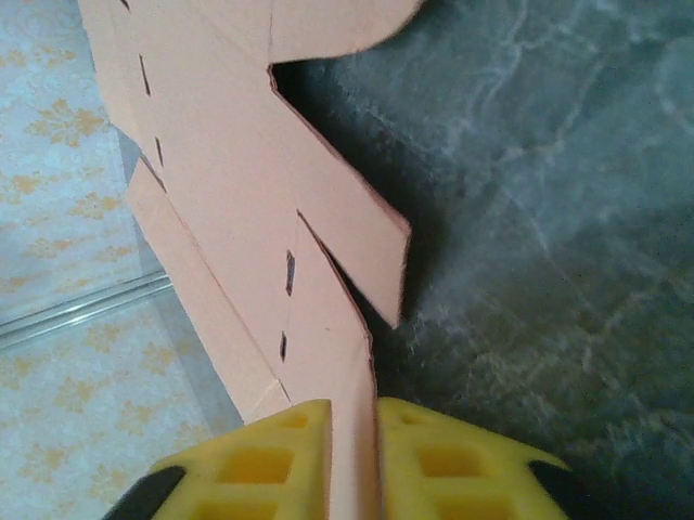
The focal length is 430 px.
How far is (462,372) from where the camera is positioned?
8.3 cm

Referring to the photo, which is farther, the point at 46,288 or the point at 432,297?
the point at 46,288

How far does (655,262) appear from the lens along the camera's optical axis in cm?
4.7

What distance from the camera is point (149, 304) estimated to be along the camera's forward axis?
0.727 m

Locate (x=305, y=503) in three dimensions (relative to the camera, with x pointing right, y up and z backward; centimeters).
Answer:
(-0.6, -3.2, -5.5)

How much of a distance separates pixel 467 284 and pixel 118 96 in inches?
10.71

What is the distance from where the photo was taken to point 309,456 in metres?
0.066

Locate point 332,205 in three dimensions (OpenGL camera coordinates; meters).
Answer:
(-0.004, 0.011, -0.095)

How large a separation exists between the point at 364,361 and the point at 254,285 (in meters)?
0.085

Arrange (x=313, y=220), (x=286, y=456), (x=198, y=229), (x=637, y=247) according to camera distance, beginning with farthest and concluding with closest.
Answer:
(x=198, y=229)
(x=313, y=220)
(x=286, y=456)
(x=637, y=247)

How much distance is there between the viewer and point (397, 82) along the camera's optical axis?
0.231 ft

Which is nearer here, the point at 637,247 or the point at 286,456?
the point at 637,247

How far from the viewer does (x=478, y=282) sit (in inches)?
2.80

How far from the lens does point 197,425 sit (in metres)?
0.690

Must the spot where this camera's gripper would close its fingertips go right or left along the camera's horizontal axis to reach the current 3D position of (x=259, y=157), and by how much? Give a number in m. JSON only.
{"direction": "left", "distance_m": 0.027}

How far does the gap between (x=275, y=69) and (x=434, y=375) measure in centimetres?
8.1

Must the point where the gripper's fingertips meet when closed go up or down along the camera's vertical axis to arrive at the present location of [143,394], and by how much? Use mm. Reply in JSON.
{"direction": "down", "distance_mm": 188}

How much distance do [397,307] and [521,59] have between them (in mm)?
52

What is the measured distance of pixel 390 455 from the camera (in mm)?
67

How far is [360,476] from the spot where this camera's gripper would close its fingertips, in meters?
0.024

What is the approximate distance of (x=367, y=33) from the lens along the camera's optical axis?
2.58 inches

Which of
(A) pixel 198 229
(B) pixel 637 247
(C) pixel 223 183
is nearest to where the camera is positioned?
(B) pixel 637 247

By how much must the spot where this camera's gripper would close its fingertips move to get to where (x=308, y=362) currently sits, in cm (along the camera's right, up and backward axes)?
(-1.5, -0.1, -5.3)

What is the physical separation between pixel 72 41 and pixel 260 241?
0.243 m

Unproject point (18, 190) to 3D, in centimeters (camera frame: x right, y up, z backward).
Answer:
(-30.2, 6.0, -38.1)

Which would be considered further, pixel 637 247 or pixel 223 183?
pixel 223 183

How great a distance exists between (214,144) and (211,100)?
0.062 ft
